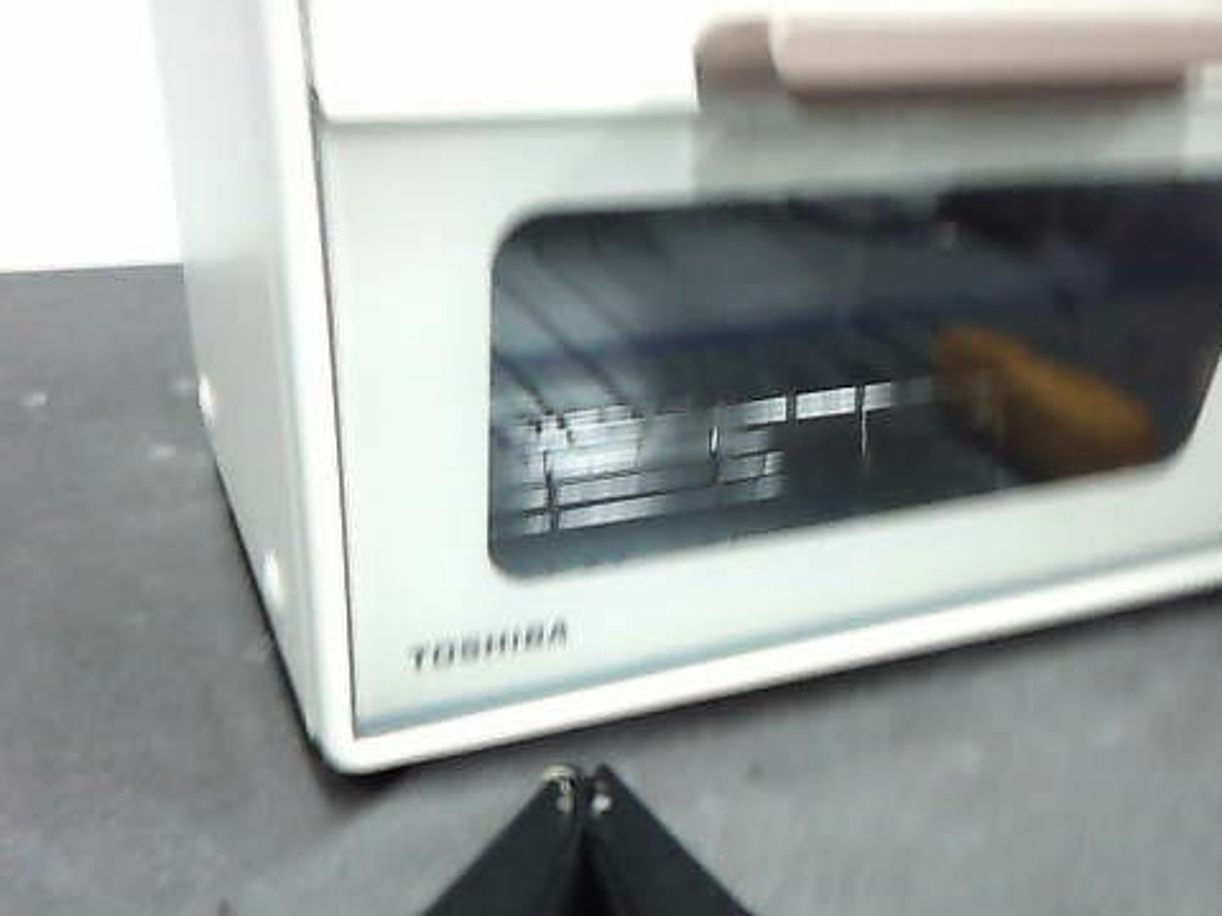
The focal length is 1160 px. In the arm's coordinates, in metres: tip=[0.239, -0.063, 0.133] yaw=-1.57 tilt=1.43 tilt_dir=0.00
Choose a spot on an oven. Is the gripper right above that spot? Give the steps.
Oven: at (590, 634)
Where the gripper would land: below the image
Error right in the image ≈ 0.003 m
Error up in the image ≈ 0.153 m
Image right, in the arm's axes = (cos(yaw), sin(yaw)) = (cos(-1.57), sin(-1.57)) = (0.001, -1.000)
Image up, in the arm's axes = (-sin(yaw), cos(yaw)) = (1.000, 0.001)
Move = error right × image right + error up × image up = 0.003 × (0.001, -1.000) + 0.153 × (1.000, 0.001) = (0.153, -0.003) m
Target = tip + move = (0.239, -0.063) + (0.153, -0.003) = (0.392, -0.066) m
Distance to move = √(0.153² + (-0.003)²) = 0.153 m
Lined up (within 0.02 m)? 0.153 ≥ 0.02, so no
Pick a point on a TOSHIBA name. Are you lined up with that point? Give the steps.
TOSHIBA name: at (491, 649)
Where the gripper would land: below the image
Error right in the image ≈ -0.021 m
Error up in the image ≈ 0.143 m
Image right, in the arm's axes = (cos(yaw), sin(yaw)) = (cos(-1.57), sin(-1.57)) = (0.001, -1.000)
Image up, in the arm's axes = (-sin(yaw), cos(yaw)) = (1.000, 0.001)
Move = error right × image right + error up × image up = -0.021 × (0.001, -1.000) + 0.143 × (1.000, 0.001) = (0.143, 0.021) m
Target = tip + move = (0.239, -0.063) + (0.143, 0.021) = (0.382, -0.042) m
Distance to move = √(0.143² + 0.021²) = 0.145 m
Lined up (within 0.02 m)? 0.145 ≥ 0.02, so no
